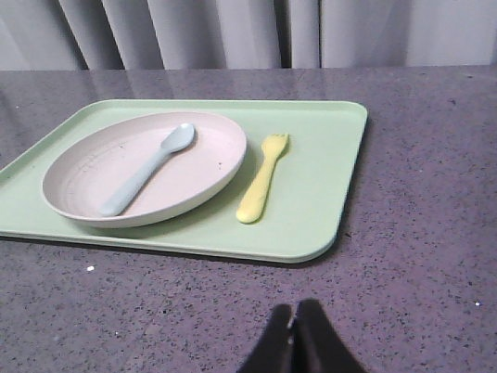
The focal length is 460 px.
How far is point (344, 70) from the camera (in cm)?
64.5
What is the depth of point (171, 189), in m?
0.44
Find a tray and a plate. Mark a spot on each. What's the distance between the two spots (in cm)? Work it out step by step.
Tray: pixel (295, 231), depth ≈ 38.0 cm
Plate: pixel (95, 166), depth ≈ 48.3 cm
Difference in the image plane ≈ 21.9 cm
Depth difference = 48.3 − 38.0 = 10.3 cm
Total distance = √(difference in the image plane² + depth difference²) = √(21.9² + 10.3²) = 24.2 cm
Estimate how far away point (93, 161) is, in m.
0.48
